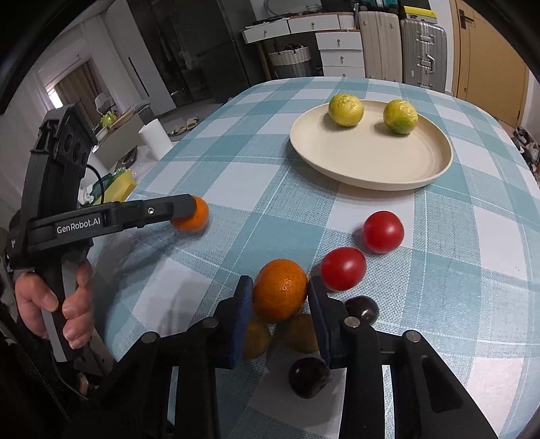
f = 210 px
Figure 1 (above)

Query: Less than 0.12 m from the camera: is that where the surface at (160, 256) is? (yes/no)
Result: no
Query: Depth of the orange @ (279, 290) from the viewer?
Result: 0.113 m
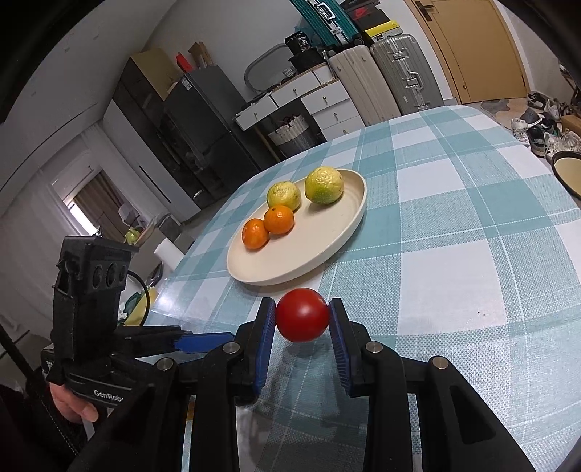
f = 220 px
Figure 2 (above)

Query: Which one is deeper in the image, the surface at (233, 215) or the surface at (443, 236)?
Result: the surface at (233, 215)
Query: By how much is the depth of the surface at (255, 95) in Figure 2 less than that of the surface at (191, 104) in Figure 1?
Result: 0.342 m
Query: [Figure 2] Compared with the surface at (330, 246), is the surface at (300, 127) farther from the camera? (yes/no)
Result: yes
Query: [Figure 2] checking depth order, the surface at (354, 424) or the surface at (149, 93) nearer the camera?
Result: the surface at (354, 424)
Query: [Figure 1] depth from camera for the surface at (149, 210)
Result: 0.105 m
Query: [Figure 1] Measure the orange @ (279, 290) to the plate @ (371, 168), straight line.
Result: 0.168 m
